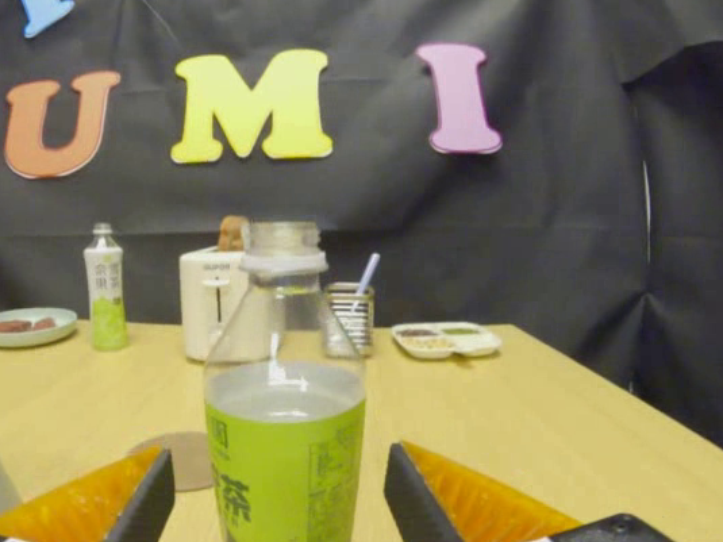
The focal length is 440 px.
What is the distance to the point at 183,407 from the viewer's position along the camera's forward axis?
393 mm

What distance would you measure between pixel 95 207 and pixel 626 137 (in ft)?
3.866

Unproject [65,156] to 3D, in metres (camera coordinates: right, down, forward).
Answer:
(-0.655, -0.309, 0.786)

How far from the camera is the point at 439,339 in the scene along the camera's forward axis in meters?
0.632

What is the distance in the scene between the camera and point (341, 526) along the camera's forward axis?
14.0cm

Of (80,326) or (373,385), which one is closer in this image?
(373,385)

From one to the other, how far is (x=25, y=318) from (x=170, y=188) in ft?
1.415

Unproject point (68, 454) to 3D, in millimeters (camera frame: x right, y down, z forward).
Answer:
(-230, 174, 263)

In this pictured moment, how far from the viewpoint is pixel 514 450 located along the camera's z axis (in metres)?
0.322

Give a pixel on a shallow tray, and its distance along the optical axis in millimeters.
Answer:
[443, 338], 639 millimeters

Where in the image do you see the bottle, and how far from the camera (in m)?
[284, 431], 0.127 m

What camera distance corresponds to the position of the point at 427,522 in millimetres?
97

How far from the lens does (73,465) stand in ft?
0.818

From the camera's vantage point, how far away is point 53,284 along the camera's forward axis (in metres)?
0.789

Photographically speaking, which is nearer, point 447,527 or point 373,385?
point 447,527

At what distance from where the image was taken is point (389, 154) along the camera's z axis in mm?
835

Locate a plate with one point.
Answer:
(22, 327)

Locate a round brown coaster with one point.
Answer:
(177, 458)

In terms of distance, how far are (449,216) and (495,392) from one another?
1.591ft

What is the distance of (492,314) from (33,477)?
822mm

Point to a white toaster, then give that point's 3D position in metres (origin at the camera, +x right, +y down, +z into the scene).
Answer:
(215, 303), at (-0.189, 0.049, 0.545)

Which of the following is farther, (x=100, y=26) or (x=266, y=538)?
(x=100, y=26)

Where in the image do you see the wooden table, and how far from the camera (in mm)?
(596, 431), 339 mm
